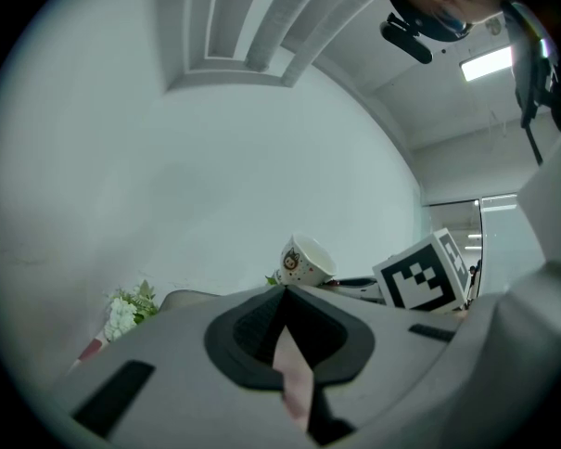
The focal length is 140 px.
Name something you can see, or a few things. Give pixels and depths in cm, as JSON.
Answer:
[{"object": "cup", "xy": [307, 262], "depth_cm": 20.6}]

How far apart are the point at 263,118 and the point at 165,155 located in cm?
46.7

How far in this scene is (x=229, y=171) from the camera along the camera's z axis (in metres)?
0.51

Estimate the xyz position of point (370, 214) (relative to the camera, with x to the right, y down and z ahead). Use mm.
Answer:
(634, -64, 885)

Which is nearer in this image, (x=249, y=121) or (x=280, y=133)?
(x=249, y=121)

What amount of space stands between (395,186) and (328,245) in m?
1.14

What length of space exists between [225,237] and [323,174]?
573mm

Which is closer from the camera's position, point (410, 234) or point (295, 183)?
point (295, 183)

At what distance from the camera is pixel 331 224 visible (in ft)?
2.34

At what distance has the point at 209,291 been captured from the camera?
0.46 m

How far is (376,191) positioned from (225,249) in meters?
1.12

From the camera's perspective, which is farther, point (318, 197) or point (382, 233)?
point (382, 233)

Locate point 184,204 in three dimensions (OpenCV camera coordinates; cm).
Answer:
(-34.0, -6.7, 43.5)

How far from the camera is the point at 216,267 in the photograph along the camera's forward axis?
18.67 inches

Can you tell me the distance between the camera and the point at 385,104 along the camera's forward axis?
3.893 ft

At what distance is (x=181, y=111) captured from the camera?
1.351 feet

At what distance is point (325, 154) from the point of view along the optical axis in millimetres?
724

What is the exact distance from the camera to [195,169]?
45.1 cm
